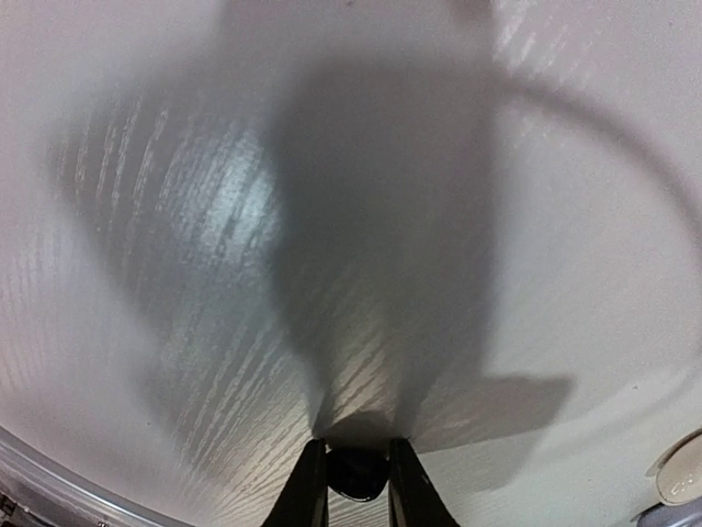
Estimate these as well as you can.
Q: What's the depth to the point at [40, 232]? Tell me briefly.
A: 61 mm.
Q: Could you tell me how far apart the point at [370, 190] and the point at [37, 291] really are? Tell me briefly.
A: Straight line: 85 mm.
Q: How far does the point at [444, 484] lie from the point of view of this shot? Answer in a sentence.
A: The depth is 111 mm.
Q: the depth at the point at [281, 329]? Tell me briefly.
A: Depth: 71 mm.
Q: Depth estimate for the point at [473, 163], please. Tell me briefly.
A: Depth: 51 mm.
Q: Range to the point at [483, 432]? Tell me briefly.
A: 90 mm or so.
